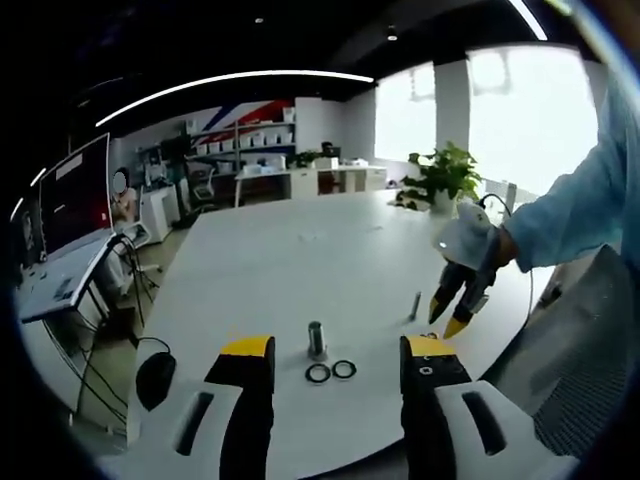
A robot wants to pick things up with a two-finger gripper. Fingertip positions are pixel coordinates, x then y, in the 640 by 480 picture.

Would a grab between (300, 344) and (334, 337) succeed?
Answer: Yes

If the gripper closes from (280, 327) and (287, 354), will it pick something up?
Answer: No

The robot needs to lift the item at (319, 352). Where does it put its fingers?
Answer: [[296, 339], [336, 336]]

